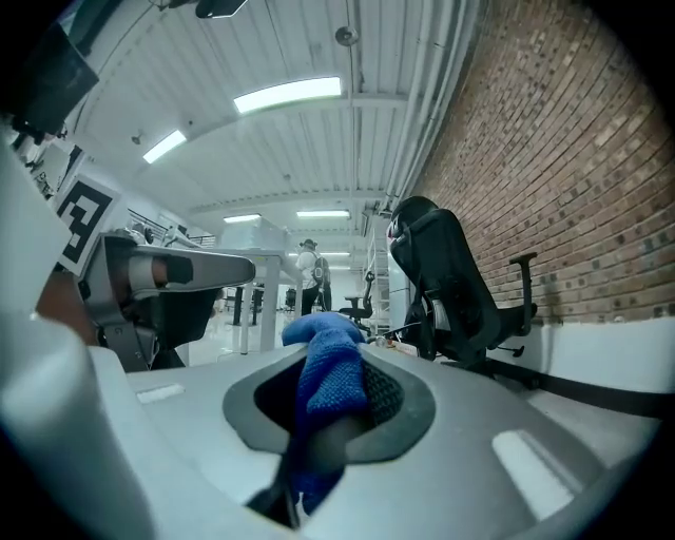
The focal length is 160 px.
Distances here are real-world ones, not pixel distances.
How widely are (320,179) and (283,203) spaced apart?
3.114ft

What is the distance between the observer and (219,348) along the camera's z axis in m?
1.21

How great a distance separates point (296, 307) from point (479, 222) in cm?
169.1

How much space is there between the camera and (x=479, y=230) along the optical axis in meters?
1.04

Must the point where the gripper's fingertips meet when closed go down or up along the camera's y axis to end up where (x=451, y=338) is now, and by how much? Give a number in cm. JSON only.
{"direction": "down", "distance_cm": 26.2}

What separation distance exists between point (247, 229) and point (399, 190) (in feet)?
8.19

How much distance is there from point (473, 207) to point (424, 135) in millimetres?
1132

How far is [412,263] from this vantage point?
0.76 metres

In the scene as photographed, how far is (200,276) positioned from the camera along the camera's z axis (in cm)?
9.0

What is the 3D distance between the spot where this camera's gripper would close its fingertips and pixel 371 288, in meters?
2.81

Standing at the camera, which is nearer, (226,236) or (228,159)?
(226,236)

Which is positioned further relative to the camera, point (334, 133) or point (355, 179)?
point (355, 179)

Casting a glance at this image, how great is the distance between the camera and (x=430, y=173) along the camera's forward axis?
5.680 ft

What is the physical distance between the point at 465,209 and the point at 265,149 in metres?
2.82

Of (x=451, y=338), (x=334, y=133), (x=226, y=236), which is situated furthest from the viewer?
(x=334, y=133)

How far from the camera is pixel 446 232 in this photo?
528 millimetres

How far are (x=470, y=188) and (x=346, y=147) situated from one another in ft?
6.10

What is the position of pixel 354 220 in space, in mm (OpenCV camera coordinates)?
(515, -1302, 4256)

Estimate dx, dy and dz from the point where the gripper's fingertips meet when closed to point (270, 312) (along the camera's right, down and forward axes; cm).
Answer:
(-26.4, 13.0, 51.7)

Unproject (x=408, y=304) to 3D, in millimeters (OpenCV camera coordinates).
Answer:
(643, 317, 1330)

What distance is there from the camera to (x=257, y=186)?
2883 millimetres

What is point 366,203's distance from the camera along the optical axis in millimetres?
3430

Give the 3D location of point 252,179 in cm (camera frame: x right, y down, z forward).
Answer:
(-163.1, -173.8, 269.4)

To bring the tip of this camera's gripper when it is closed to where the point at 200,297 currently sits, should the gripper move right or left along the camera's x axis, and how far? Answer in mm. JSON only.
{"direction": "left", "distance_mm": 104}

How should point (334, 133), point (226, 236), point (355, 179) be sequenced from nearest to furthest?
point (226, 236) → point (334, 133) → point (355, 179)

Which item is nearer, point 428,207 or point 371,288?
point 428,207

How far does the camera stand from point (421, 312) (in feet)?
1.95
